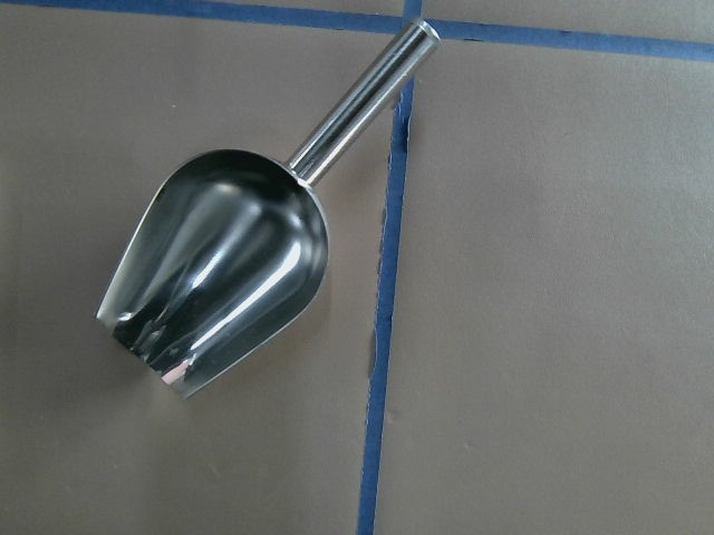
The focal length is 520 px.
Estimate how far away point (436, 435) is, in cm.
30.9
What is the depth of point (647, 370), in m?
0.306
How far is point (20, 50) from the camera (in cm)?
29.8
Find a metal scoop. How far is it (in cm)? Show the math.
Position in the image: (224, 262)
Opposite edges: (138, 355), (428, 24)
Span in pixels = sqrt((428 - 138)^2 + (355 - 24)^2) = 440 px
Real span ≈ 23.4 cm
Distance from the camera = focal length * real span / span in pixels = 520 * 23.4 / 440 = 27.7 cm
